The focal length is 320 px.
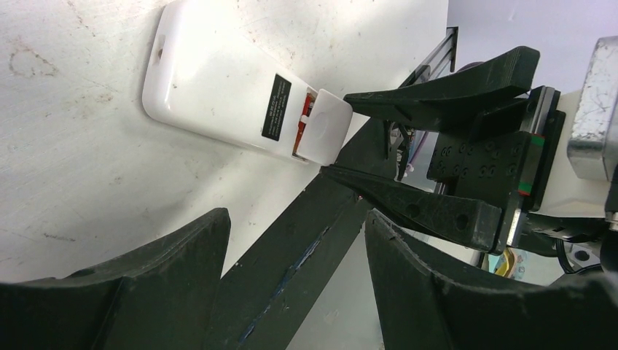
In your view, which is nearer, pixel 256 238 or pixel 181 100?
pixel 181 100

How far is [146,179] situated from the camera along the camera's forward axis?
147 mm

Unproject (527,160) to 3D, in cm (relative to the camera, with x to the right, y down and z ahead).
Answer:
(10.2, -0.9, 14.5)

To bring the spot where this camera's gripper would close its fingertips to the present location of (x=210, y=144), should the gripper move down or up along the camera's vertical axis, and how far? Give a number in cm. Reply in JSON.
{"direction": "up", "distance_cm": 3.6}

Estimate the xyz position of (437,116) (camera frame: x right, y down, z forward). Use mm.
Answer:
(87, -42, 210)

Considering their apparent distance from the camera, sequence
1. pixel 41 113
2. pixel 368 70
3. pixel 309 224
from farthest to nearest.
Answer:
pixel 368 70 → pixel 309 224 → pixel 41 113

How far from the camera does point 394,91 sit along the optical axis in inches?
8.26

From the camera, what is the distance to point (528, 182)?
14.5 centimetres

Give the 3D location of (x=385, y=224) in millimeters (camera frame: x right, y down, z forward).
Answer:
(29, 17, 118)

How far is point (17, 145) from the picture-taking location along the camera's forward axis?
0.105 meters

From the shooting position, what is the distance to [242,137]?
0.555 ft

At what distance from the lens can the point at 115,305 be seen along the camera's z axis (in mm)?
63

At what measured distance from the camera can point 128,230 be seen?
14.4 cm

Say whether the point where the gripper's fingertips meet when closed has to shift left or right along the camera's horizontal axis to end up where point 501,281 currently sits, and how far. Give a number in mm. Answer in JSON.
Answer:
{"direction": "right", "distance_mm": 48}

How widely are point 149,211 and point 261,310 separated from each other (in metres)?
0.137

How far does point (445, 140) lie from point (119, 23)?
0.206 meters

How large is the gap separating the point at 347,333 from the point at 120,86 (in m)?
0.431

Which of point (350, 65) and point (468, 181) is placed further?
point (350, 65)

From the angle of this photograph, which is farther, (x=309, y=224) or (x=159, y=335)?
(x=309, y=224)

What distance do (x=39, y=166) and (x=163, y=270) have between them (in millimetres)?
70

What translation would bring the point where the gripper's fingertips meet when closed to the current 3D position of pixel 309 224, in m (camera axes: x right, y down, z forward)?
(0.007, 0.024, 0.138)

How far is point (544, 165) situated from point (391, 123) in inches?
10.60

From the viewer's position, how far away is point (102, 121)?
0.126 meters

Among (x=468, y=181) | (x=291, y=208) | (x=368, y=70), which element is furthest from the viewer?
(x=368, y=70)

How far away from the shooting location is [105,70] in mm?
123

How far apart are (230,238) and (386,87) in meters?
0.276

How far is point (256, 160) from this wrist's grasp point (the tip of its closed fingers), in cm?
7.3
